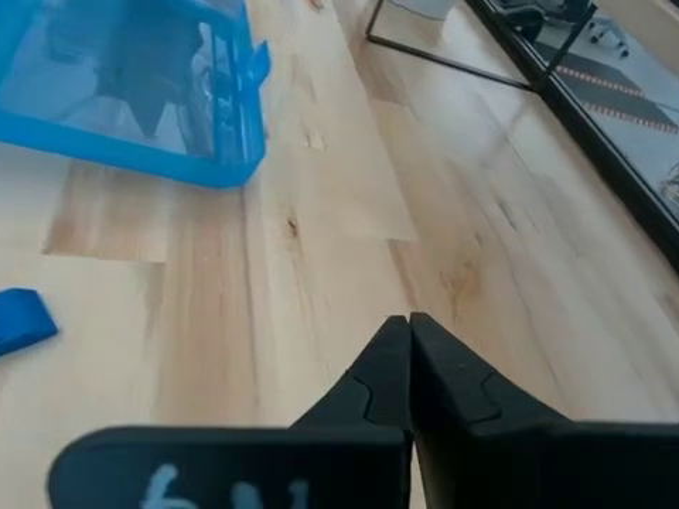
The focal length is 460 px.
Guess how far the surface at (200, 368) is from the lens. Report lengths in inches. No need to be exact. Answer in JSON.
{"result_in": 7}
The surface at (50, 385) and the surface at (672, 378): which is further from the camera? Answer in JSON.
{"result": "surface at (672, 378)"}
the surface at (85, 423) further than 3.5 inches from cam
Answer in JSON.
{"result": true}
